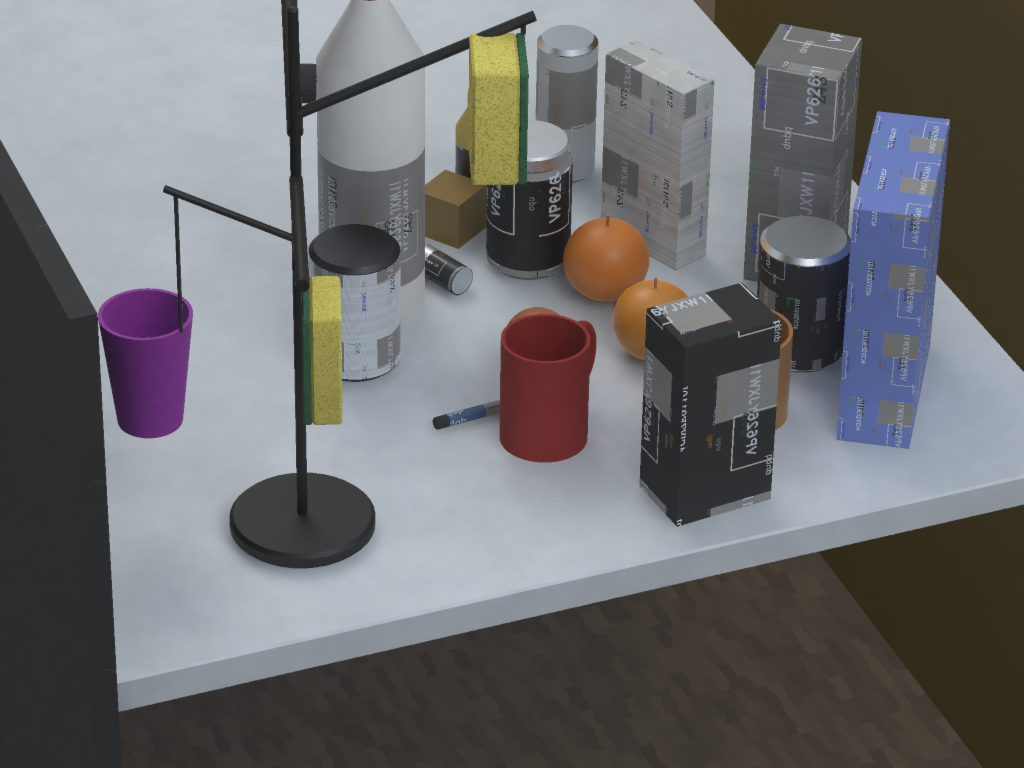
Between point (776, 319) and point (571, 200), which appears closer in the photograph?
point (776, 319)

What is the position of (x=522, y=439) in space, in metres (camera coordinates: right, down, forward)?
(0.008, 0.044, 3.118)

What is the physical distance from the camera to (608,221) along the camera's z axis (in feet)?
10.794

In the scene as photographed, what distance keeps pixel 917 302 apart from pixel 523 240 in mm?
397

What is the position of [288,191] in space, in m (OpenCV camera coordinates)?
(-0.195, -0.168, 3.459)

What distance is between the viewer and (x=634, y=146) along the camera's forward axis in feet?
10.948

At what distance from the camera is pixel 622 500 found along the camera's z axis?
308.4cm

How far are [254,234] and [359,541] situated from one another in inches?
18.50

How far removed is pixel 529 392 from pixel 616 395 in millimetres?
135

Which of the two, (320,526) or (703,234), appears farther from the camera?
(703,234)

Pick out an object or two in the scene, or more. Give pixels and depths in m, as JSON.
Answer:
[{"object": "cup", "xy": [147, 359], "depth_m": 2.940}, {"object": "box", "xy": [801, 132], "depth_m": 3.254}]

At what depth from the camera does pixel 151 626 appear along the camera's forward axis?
9.655ft

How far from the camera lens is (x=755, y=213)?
3.311 m

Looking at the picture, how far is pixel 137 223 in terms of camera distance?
134.33 inches

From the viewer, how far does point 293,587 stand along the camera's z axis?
2.985m

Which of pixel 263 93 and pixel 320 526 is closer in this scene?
pixel 320 526

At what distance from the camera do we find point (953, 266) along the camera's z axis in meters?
3.917

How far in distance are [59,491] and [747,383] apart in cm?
53.9
